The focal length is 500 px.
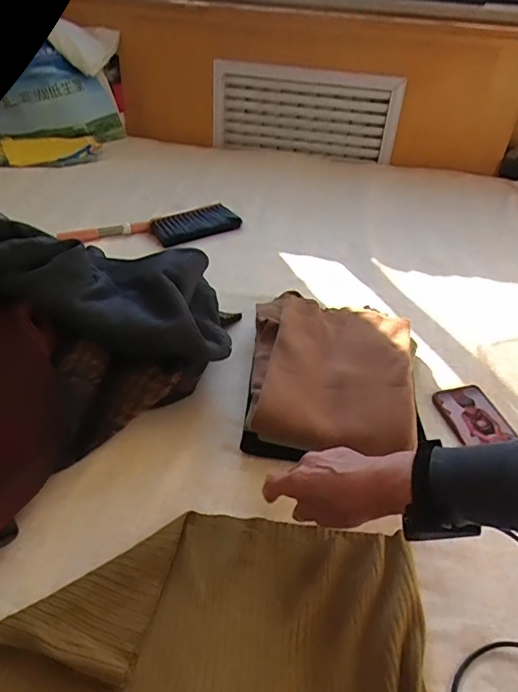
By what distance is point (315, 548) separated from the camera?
549 millimetres

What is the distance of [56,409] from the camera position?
585 millimetres

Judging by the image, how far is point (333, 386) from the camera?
66.9 centimetres

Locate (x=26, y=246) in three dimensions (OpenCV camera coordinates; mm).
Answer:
(-290, -124, 626)

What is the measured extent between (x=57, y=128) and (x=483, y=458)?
1.305m

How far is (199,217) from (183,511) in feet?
2.206

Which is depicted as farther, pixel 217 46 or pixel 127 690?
pixel 217 46

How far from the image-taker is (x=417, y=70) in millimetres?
1112

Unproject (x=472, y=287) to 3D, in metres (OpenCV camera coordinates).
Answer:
(0.419, -0.115, 0.984)

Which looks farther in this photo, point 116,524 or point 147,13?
point 147,13

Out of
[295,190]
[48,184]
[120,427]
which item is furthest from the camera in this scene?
[295,190]

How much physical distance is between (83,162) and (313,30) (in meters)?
0.614

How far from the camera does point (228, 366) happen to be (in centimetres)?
75.3

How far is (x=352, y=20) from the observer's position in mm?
1021

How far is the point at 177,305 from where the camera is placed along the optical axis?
0.640m

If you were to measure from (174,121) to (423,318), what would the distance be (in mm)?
1065

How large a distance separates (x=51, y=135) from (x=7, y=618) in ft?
3.953

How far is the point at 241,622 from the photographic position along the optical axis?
48.1 centimetres

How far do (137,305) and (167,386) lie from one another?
4.42 inches

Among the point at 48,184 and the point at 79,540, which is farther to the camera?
the point at 48,184

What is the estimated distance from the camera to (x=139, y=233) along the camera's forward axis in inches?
40.94

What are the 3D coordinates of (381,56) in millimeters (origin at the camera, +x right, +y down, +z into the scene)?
(275, -647, 1124)

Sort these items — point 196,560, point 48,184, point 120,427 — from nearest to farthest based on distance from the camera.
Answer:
1. point 196,560
2. point 120,427
3. point 48,184
